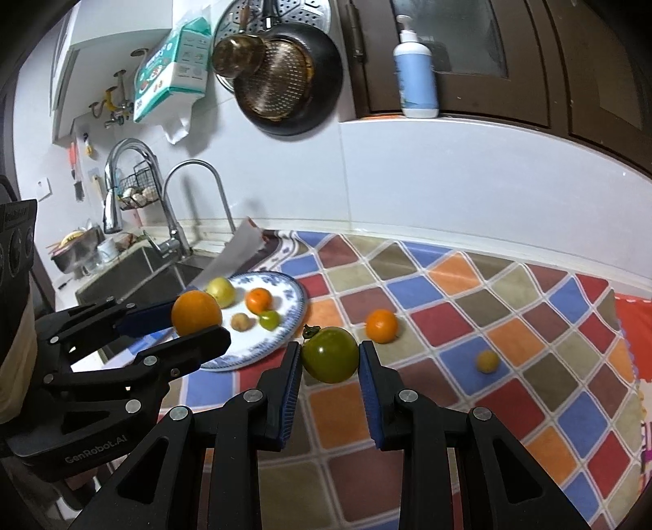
The true width of the green fruit @ 329,350 is 0.027 metres.
Looking through the camera, the small yellow fruit @ 220,288 is about 0.368 metres away.
In terms of distance to the camera, between the green fruit @ 329,350 and the blue-and-white plate the larger belongs to the blue-and-white plate.
